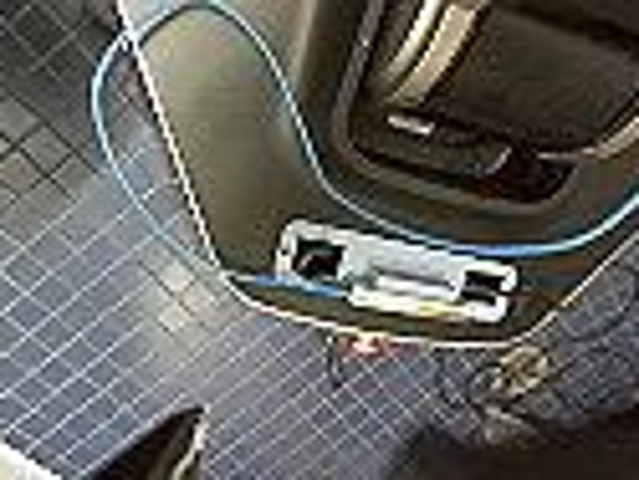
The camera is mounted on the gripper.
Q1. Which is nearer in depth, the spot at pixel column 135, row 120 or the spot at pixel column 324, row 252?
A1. spot at pixel column 324, row 252

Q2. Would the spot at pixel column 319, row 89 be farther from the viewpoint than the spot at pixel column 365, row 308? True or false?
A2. false

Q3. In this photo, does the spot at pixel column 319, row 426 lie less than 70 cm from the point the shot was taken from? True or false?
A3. false

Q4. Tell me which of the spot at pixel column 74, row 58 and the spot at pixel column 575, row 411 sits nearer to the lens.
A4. spot at pixel column 74, row 58

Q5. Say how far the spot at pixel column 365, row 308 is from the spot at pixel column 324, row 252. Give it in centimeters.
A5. 6

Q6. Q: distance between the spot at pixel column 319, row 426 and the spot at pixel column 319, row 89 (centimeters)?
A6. 76

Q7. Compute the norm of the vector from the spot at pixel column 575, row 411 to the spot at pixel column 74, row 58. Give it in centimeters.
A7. 123

